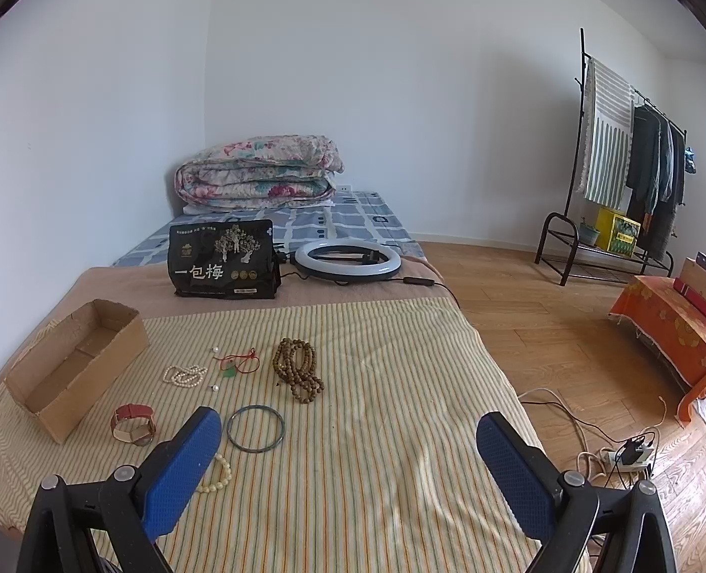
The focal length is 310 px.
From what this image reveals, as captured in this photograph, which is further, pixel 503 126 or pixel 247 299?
pixel 503 126

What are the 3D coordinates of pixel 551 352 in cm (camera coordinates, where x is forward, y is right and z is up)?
(99.0, 76.9, -23.4)

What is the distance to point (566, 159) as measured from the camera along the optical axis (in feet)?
5.528

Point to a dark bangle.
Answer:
(255, 429)

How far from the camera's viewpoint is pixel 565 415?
714 mm

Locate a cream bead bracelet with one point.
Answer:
(217, 474)

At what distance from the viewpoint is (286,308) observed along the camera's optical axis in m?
0.553

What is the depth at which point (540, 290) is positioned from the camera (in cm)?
145.6

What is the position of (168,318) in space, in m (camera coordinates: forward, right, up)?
(0.506, -0.349, -0.052)

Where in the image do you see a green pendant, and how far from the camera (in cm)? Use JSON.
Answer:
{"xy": [230, 372], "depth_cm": 40.1}

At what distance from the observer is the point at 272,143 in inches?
46.50

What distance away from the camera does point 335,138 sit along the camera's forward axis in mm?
1623

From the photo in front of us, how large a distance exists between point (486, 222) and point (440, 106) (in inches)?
32.29

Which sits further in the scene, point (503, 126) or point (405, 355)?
point (503, 126)

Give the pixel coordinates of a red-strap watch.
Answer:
(132, 424)

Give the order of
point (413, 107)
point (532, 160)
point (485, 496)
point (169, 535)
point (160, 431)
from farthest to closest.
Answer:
point (532, 160) > point (413, 107) > point (160, 431) > point (485, 496) > point (169, 535)

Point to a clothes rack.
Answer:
[625, 173]

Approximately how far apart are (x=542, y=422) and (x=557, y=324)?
0.634m

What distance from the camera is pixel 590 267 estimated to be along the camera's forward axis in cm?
184.7

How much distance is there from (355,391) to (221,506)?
22.3cm

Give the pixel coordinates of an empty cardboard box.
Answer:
[73, 368]

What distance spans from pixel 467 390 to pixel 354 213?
1009 mm

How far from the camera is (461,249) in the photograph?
1.887 metres
